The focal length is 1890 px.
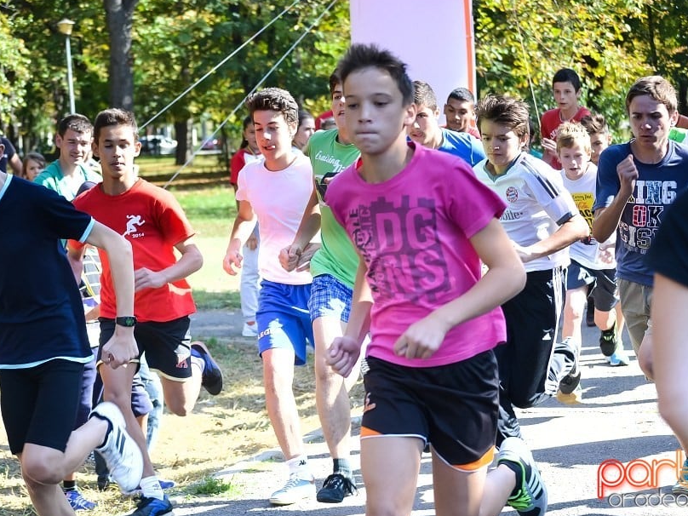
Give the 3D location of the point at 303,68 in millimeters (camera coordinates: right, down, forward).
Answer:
(-1302, -6099, 60934)

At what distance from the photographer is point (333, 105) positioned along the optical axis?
11.2m

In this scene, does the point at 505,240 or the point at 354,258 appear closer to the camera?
the point at 505,240

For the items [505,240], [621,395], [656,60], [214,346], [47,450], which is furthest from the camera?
[656,60]

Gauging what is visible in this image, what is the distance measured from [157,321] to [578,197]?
6.46 m

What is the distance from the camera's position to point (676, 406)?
144 inches

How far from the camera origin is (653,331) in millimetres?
3746

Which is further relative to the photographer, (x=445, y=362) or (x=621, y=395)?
(x=621, y=395)

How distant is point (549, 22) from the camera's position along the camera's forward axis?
123 ft

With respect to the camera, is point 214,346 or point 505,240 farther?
point 214,346

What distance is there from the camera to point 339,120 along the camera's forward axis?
1116 cm

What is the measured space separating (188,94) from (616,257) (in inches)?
2342

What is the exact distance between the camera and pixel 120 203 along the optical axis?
10.8 meters

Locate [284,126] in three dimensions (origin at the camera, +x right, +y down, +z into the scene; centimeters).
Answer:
(-37, -83, 1189)

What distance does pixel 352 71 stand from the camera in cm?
713

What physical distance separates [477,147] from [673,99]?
1.32 m

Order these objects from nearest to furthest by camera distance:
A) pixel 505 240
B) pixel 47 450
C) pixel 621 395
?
pixel 505 240 → pixel 47 450 → pixel 621 395

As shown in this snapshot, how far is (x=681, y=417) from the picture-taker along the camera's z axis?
3.64 meters

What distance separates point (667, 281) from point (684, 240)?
0.28 feet

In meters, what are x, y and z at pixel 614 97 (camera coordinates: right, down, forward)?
(6.83, -4.05, 47.86)

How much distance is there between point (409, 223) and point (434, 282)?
0.24m

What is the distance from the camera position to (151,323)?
11162 mm

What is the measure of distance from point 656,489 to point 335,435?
1.78 metres
